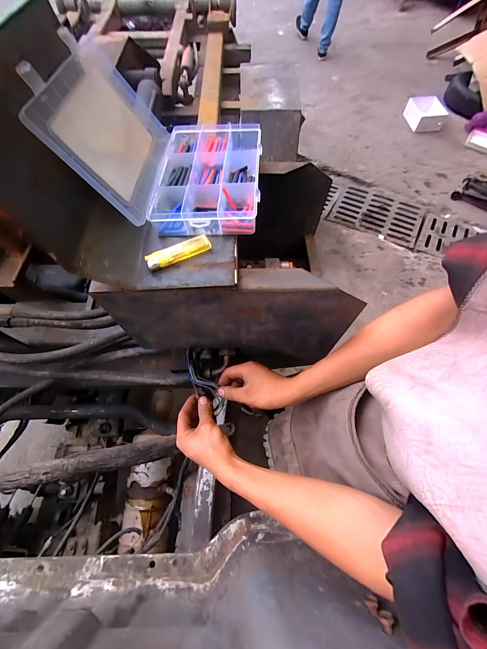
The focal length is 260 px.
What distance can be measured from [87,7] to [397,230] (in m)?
2.410

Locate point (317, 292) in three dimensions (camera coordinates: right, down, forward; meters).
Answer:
(0.089, -0.038, 0.311)

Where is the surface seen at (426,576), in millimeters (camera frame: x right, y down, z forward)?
(132, 181, 184)

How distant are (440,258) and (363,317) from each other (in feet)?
2.503

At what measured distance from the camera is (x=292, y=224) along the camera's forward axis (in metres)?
0.554

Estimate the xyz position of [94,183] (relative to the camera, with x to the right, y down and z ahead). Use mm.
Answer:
(-157, -149, 273)

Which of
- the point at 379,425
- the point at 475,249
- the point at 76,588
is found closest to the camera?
the point at 475,249

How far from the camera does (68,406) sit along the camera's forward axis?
0.783 metres

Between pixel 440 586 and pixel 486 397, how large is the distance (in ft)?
0.466

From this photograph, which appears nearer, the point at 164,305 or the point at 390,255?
the point at 164,305

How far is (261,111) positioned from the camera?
1.212m

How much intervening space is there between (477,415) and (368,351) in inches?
6.35

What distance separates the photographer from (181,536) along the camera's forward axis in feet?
2.113

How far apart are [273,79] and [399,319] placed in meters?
1.532

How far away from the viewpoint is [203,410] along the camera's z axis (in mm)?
435

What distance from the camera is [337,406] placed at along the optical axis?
37.6 cm

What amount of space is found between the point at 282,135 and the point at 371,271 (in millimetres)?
1043

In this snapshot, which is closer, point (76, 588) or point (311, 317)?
point (311, 317)

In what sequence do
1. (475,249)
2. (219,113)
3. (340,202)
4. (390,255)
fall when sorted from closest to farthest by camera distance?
(475,249) < (219,113) < (390,255) < (340,202)

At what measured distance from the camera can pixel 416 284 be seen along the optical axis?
1736 millimetres

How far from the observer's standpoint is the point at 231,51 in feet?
4.917

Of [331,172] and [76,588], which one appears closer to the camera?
[76,588]

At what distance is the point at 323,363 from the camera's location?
0.388 m
